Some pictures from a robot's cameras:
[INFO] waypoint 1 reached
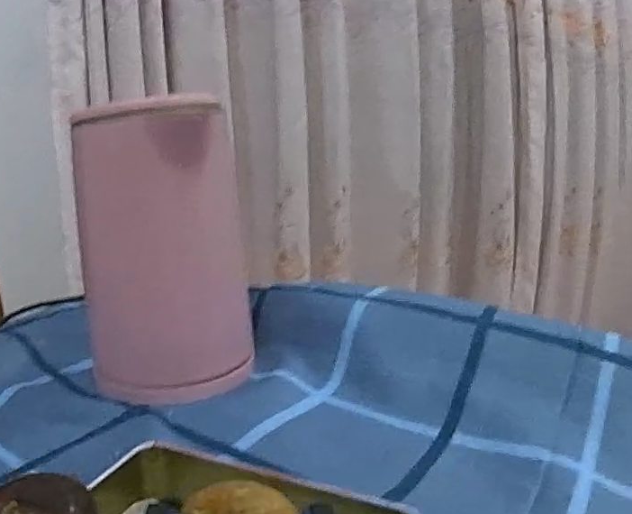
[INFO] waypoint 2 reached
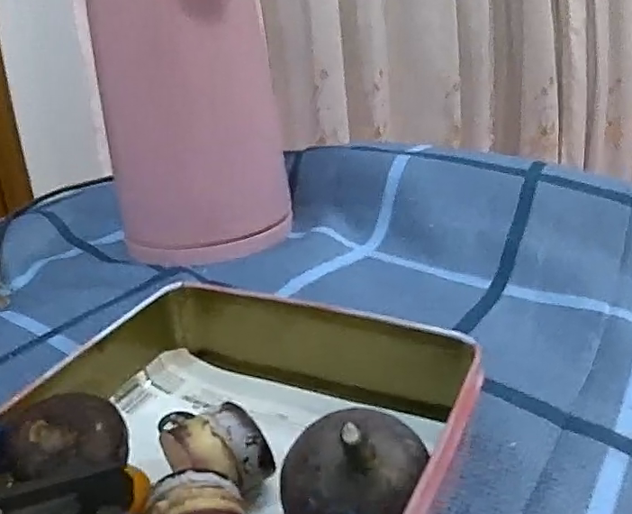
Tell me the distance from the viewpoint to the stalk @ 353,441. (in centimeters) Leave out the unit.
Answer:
13.4
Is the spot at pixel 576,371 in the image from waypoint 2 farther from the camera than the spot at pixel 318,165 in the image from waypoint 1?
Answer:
no
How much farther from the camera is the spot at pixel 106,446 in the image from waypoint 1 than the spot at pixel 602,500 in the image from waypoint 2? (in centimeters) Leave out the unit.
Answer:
15.1
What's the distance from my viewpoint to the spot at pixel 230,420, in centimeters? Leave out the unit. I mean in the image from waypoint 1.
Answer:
36.7
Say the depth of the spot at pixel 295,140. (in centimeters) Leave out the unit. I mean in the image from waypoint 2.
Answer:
112.3
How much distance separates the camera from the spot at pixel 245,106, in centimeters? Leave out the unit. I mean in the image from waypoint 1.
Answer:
109.6
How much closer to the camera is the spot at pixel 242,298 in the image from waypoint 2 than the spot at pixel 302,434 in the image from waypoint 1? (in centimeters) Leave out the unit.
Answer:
10.8
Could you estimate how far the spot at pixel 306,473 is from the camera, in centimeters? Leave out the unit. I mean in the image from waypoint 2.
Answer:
14.8
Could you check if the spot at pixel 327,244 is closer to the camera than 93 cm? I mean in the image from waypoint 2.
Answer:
yes
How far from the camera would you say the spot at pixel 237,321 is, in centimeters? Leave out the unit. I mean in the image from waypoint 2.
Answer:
25.2
